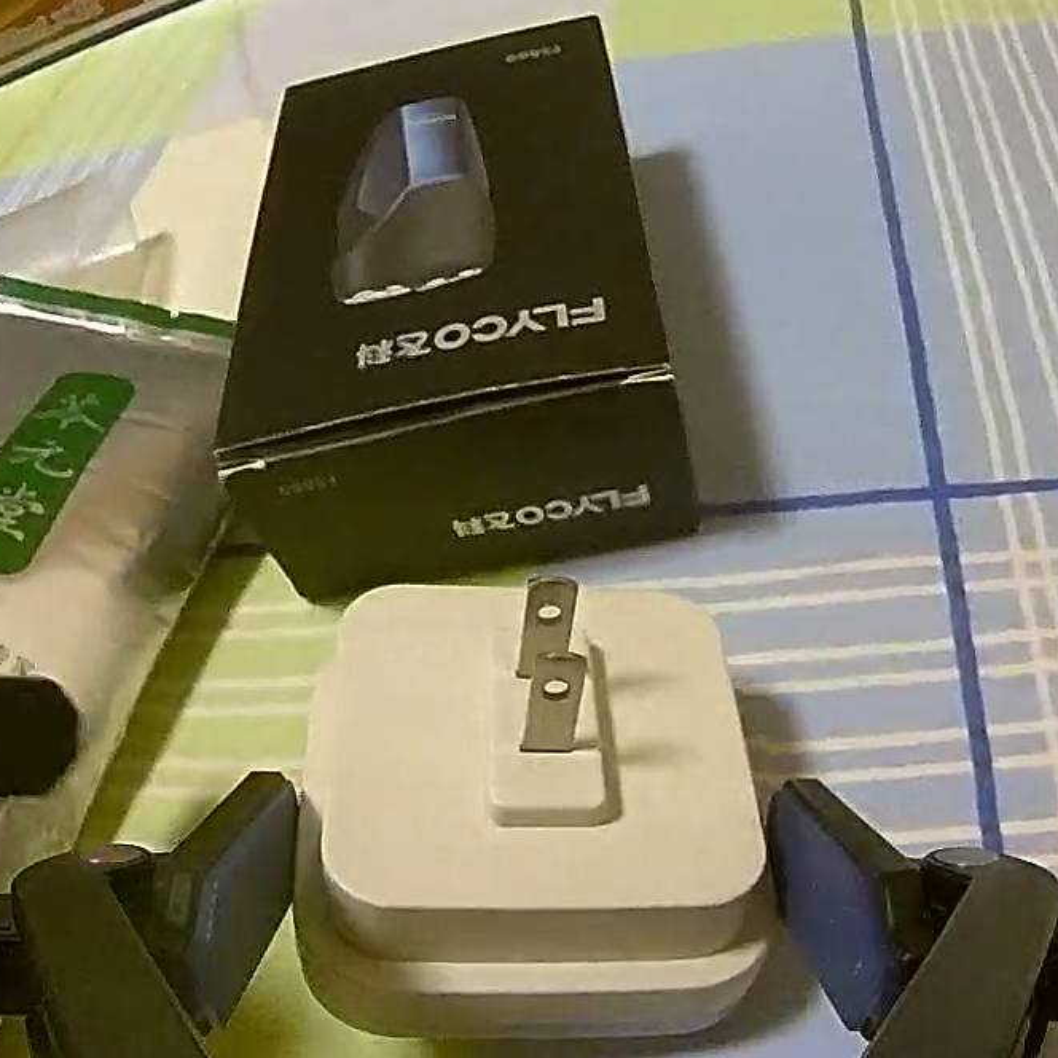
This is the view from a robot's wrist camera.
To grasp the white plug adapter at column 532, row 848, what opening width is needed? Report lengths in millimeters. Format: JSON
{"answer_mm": 50}
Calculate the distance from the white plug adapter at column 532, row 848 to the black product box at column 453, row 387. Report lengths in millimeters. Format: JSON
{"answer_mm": 92}
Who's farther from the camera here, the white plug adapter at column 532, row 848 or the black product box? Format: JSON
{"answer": "black product box"}
